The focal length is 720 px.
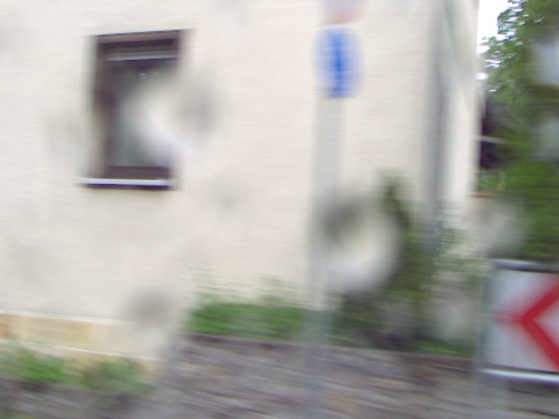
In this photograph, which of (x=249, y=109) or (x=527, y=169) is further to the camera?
(x=249, y=109)

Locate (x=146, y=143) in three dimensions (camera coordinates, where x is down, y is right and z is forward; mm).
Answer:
(-568, -1212, 6593)

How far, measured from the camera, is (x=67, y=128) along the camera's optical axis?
6.21m

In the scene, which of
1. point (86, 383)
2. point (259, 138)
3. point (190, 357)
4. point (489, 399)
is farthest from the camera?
point (259, 138)

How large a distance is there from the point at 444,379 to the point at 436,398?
0.11 metres

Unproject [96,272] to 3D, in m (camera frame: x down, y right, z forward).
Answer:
(0.50, -1.52, 5.92)

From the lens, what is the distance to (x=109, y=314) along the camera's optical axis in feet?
19.1

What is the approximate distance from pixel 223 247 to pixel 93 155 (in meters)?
1.47

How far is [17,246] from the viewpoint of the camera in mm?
6219

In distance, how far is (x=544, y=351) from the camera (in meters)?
3.74

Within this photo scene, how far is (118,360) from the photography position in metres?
5.71

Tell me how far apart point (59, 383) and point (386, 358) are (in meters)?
2.81

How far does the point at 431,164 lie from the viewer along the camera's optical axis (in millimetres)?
5956

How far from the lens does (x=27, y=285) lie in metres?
6.12

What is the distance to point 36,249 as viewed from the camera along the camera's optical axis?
20.2 ft

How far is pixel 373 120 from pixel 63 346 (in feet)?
10.1

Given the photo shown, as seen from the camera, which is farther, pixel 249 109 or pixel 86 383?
pixel 249 109

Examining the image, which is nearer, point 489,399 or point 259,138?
point 489,399

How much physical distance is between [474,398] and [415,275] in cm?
80

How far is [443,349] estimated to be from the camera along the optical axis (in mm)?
4166

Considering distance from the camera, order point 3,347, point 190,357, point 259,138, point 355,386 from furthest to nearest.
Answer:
point 3,347, point 259,138, point 190,357, point 355,386

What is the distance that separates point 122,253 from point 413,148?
8.10 ft

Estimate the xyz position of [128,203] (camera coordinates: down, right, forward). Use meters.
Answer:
(-0.05, -1.24, 5.91)
